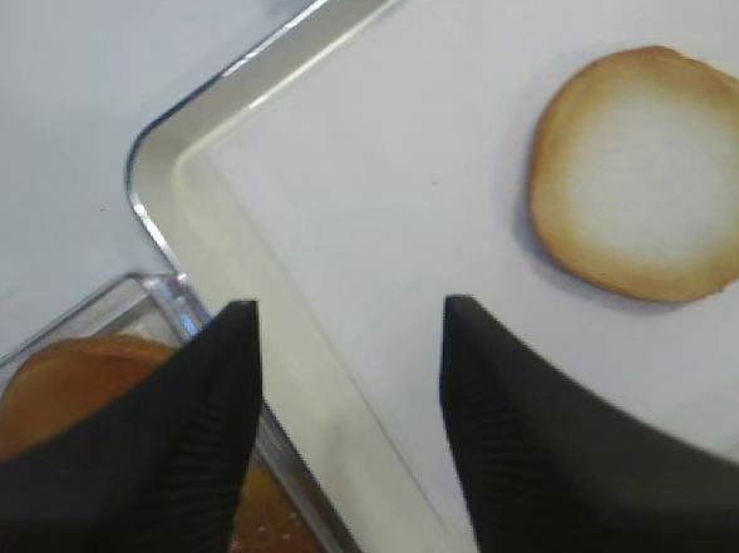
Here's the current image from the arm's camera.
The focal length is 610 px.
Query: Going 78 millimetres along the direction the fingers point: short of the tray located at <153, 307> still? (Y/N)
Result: Y
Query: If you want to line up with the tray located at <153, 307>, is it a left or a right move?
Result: Hmm, left.
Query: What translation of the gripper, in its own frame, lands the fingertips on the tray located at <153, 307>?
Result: It's 78 millimetres to the left, 55 millimetres down and 122 millimetres forward in the gripper's frame.
